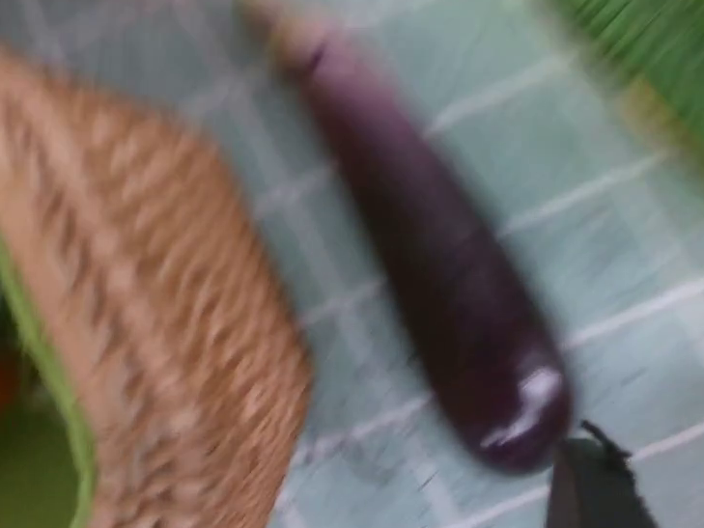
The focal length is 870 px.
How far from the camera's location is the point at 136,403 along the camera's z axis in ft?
0.515

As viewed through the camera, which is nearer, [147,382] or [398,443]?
[147,382]

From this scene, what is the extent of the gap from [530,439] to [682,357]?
0.057 m

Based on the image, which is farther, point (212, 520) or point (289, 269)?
point (289, 269)

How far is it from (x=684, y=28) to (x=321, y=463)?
16.6 cm

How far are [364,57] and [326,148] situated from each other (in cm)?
3.7

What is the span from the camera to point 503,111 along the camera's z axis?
270 millimetres

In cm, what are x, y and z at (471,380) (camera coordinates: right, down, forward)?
(3.3, 3.2, 23.7)

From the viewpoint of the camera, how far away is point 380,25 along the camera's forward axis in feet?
0.911

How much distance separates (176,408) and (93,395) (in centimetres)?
1.9

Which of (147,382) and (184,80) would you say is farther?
(184,80)

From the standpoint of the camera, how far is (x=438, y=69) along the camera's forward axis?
0.274 metres

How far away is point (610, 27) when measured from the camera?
0.251m

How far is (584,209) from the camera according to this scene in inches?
10.42

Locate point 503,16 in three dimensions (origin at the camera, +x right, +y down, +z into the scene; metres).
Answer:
(0.046, -0.076, 0.270)

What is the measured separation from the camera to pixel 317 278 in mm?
274

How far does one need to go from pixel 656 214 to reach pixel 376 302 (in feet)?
0.288

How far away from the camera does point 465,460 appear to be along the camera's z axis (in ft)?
0.872

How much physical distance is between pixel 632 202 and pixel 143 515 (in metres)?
0.175

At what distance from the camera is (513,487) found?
0.866ft

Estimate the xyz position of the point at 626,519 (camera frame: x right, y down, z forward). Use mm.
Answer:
(28, 26, 90)
